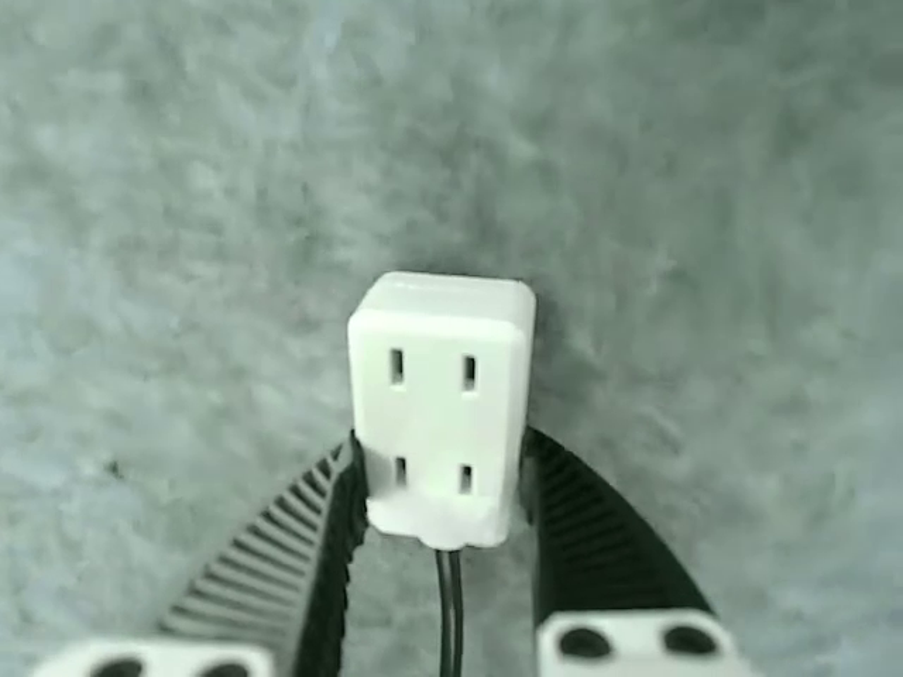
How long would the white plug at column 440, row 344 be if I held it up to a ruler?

It's 5.2 cm long.

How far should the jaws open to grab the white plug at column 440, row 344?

Best guess: 2.9 cm.

